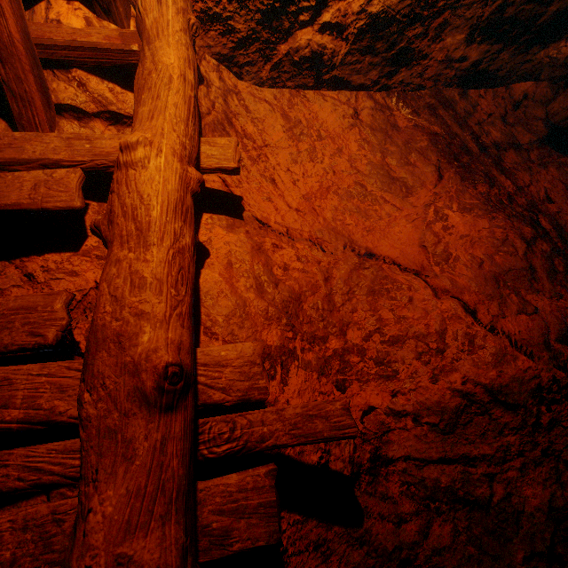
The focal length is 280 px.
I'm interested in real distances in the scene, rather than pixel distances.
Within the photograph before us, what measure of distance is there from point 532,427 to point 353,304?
4.22ft

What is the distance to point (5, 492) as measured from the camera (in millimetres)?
988

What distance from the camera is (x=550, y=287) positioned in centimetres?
210

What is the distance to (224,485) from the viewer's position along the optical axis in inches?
41.9

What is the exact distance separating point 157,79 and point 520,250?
107 inches

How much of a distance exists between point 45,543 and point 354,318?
1700mm

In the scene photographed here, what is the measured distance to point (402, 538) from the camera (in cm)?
152

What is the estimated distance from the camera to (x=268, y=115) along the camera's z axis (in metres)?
2.62

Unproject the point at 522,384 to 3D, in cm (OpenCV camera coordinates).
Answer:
(145, 61, 173)

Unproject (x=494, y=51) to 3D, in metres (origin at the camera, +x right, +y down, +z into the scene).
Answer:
(1.98, -2.18, 2.66)

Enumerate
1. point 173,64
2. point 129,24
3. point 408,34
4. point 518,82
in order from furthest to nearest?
point 518,82 > point 408,34 > point 129,24 > point 173,64

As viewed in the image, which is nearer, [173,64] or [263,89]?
[173,64]

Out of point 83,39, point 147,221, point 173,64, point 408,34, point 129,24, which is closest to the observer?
point 147,221

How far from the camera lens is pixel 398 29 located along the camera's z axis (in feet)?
7.85

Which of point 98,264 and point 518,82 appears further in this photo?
point 518,82

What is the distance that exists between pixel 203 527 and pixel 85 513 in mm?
403

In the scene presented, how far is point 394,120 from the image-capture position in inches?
111

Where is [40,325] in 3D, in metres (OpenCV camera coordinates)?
(-1.02, 0.17, 1.19)

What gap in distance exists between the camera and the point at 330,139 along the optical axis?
8.68 feet

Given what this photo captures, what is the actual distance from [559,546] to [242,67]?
158 inches

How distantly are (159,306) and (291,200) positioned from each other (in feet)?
5.29

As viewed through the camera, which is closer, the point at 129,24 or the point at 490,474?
the point at 490,474

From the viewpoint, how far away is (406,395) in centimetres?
175
